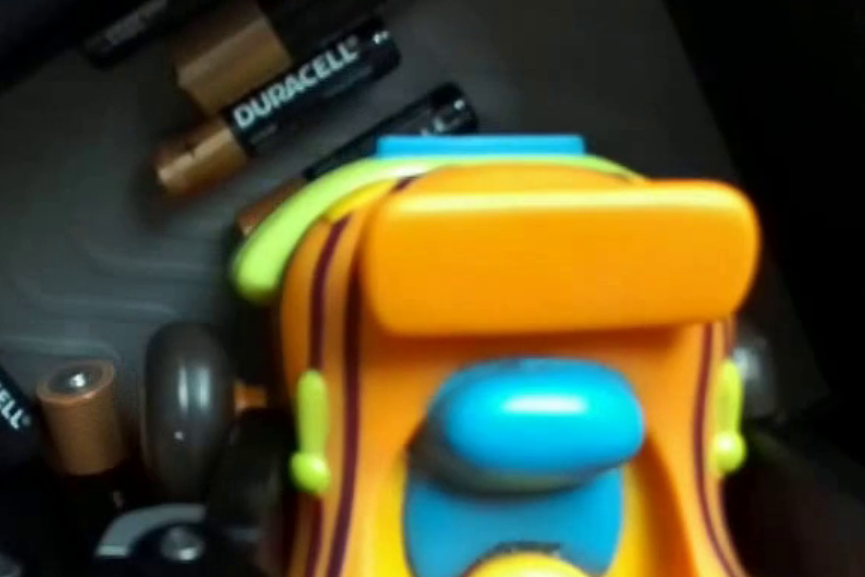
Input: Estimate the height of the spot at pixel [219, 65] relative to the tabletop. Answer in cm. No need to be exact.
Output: About 2 cm.
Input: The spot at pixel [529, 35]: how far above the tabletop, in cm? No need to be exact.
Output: About 0 cm.
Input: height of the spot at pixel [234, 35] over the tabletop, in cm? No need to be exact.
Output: About 2 cm.
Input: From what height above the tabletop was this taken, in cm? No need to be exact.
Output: About 18 cm.
